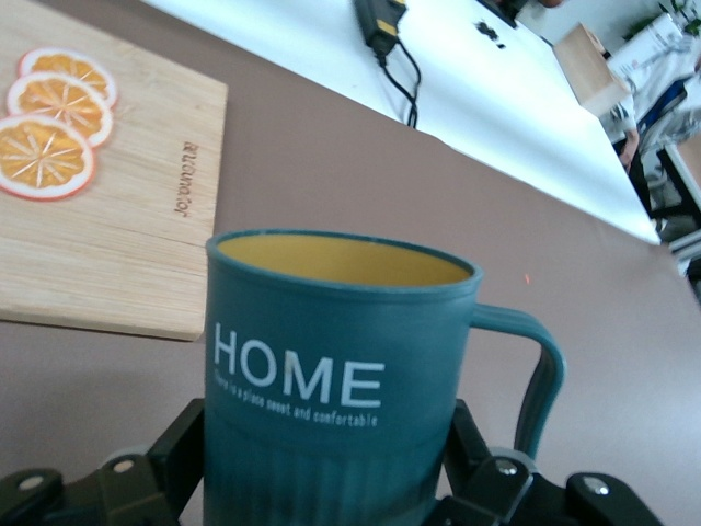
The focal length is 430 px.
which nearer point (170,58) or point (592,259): Point (170,58).
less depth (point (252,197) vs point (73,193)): Point (73,193).
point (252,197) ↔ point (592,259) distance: 60 cm.
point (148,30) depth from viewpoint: 38 cm.
